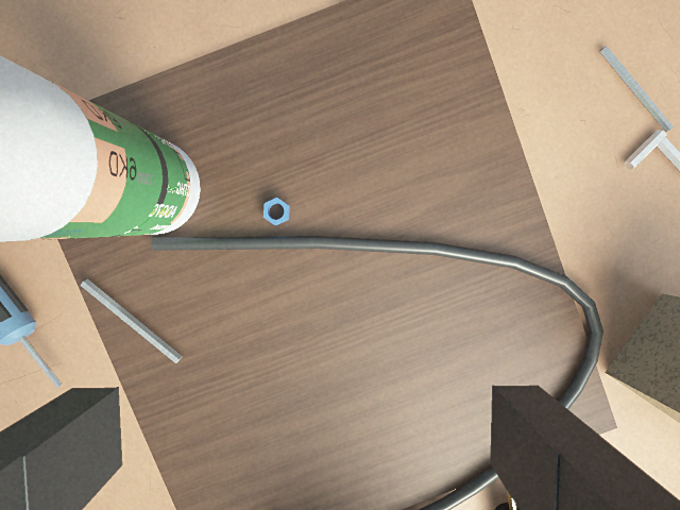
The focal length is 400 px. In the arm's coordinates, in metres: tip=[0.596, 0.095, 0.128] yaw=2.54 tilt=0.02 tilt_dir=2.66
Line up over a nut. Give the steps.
Nut: at (268, 207)
Spot straight below the gripper: (319, 325)
Error right in the picture ≈ -0.026 m
Error up in the picture ≈ 0.066 m
Picture right, in the arm's axes = (cos(yaw), sin(yaw)) = (cos(2.54), sin(2.54)) = (-0.824, 0.566)
Picture up, in the arm's axes = (-sin(yaw), cos(yaw)) = (-0.566, -0.824)
Move = error right × picture right + error up × picture up = -0.026 × (-0.824, 0.566) + 0.066 × (-0.566, -0.824) = (-0.016, -0.069) m
Goal = tip + move = (0.596, 0.095) + (-0.016, -0.069) = (0.580, 0.026) m
Length of the move = √((-0.016)² + (-0.069)²) = 0.071 m
Lined up to begin with (within 0.02 m)? 0.071 ≥ 0.02, so no
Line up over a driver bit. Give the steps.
Driver bit: at (131, 320)
Spot straight below the gripper: (319, 325)
Error right in the picture ≈ -0.101 m
Error up in the picture ≈ 0.006 m
Picture right, in the arm's axes = (cos(yaw), sin(yaw)) = (cos(2.54), sin(2.54)) = (-0.824, 0.566)
Picture up, in the arm's axes = (-sin(yaw), cos(yaw)) = (-0.566, -0.824)
Move = error right × picture right + error up × picture up = -0.101 × (-0.824, 0.566) + 0.006 × (-0.566, -0.824) = (0.080, -0.062) m
Goal = tip + move = (0.596, 0.095) + (0.080, -0.062) = (0.676, 0.033) m
Length of the move = √(0.080² + (-0.062)²) = 0.101 m
Lined up to begin with (within 0.02 m)? 0.101 ≥ 0.02, so no
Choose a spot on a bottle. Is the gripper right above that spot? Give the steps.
Bottle: at (83, 167)
Spot straight below the gripper: (319, 325)
Error right in the picture ≈ -0.063 m
Error up in the picture ≈ 0.073 m
Picture right, in the arm's axes = (cos(yaw), sin(yaw)) = (cos(2.54), sin(2.54)) = (-0.824, 0.566)
Picture up, in the arm's axes = (-sin(yaw), cos(yaw)) = (-0.566, -0.824)
Move = error right × picture right + error up × picture up = -0.063 × (-0.824, 0.566) + 0.073 × (-0.566, -0.824) = (0.011, -0.096) m
Goal = tip + move = (0.596, 0.095) + (0.011, -0.096) = (0.607, -0.001) m
Length of the move = √(0.011² + (-0.096)²) = 0.097 m
Lined up (within 0.02 m)? 0.097 ≥ 0.02, so no
